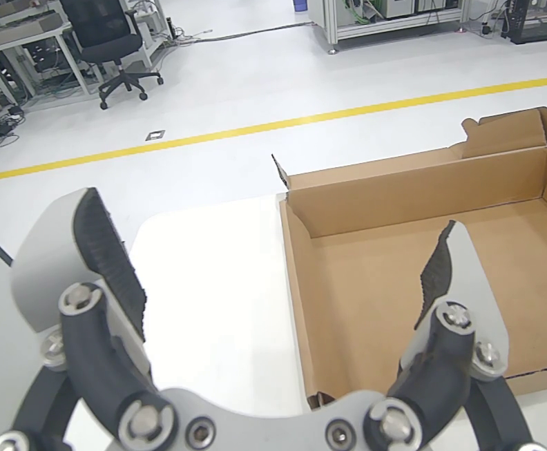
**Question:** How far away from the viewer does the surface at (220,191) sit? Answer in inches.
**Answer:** 65.5 inches

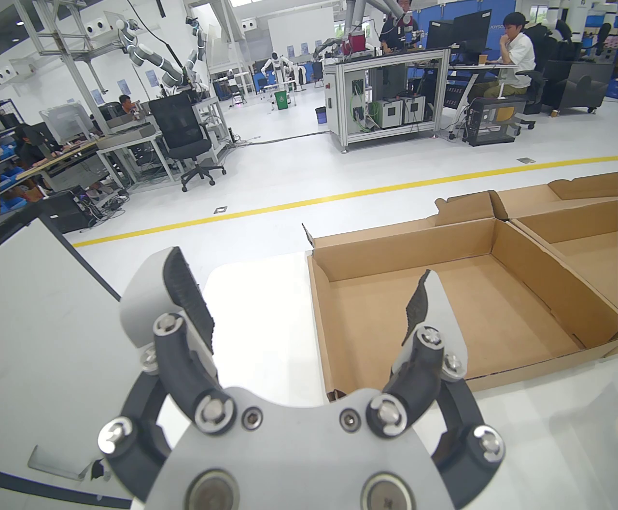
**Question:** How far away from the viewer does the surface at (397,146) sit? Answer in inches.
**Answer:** 105.7 inches

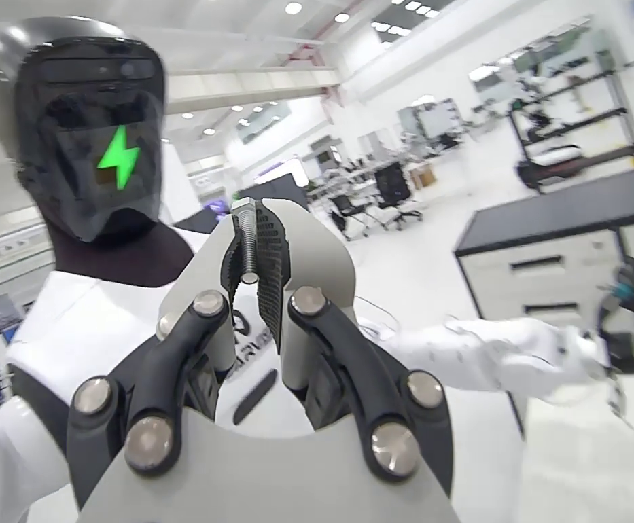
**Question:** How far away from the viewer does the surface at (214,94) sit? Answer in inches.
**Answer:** 224.2 inches

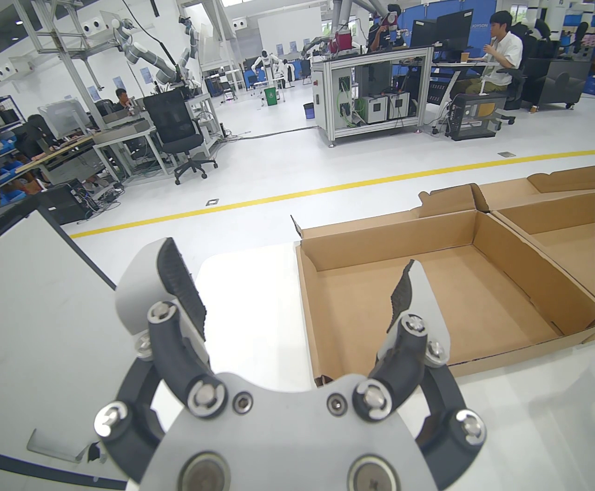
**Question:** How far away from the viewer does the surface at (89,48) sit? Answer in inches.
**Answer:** 107.8 inches

